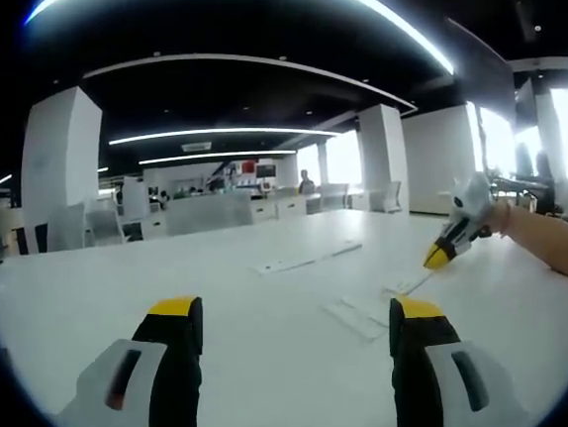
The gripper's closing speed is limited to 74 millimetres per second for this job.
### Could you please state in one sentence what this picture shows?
The picture shows a gripper's view across a white table in an office, with another yellow-tipped device reaching in from the right.

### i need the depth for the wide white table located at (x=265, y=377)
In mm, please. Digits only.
157

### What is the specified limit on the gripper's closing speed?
The closing speed is limited to 74 millimetres per second.

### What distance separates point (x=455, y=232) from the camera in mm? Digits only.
292

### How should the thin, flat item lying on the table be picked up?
Grip it gently by its edges.

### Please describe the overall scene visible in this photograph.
The photograph shows a bright white table in a spacious office with a dark ceiling and long strip lights. Two yellow-tipped gripper fingers appear in the foreground, and an arm at the right holds a similar yellow-tipped device over some flat, pale items on the table. Chairs, white pillars, windows and a person are visible in the background.

